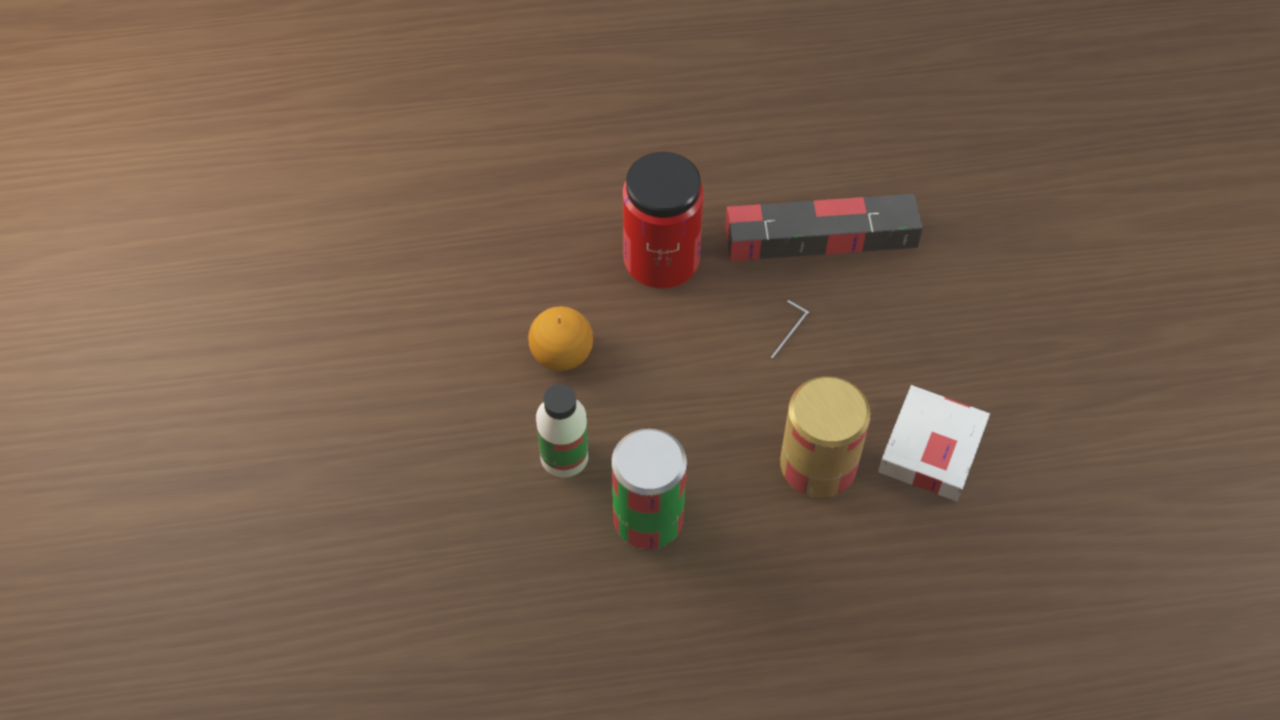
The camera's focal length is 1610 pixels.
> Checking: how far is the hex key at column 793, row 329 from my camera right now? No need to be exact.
I'd say 163 centimetres.
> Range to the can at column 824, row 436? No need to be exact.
It's about 144 centimetres away.
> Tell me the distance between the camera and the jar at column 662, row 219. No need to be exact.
The camera is 155 centimetres from the jar at column 662, row 219.
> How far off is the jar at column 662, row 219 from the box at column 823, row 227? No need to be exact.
It comes to 19 centimetres.
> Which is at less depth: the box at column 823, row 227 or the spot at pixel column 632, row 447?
The spot at pixel column 632, row 447, I think.
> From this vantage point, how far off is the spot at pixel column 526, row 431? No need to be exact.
Maybe 157 centimetres.
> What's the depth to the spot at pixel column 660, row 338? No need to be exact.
163 centimetres or so.
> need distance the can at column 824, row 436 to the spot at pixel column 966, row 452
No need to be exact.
About 17 centimetres apart.
